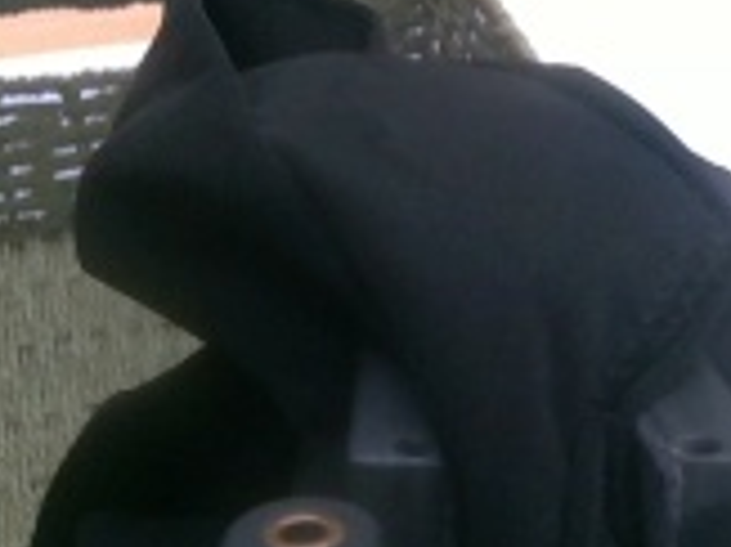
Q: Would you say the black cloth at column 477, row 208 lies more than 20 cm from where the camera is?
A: no
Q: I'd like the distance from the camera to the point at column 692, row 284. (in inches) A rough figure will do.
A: Depth: 4 in.
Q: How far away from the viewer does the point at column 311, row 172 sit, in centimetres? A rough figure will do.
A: It's roughly 11 cm from the lens.
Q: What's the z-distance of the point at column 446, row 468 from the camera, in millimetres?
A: Roughly 83 mm.
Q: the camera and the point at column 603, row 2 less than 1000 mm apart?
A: yes
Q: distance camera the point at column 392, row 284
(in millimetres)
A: Around 95 mm.
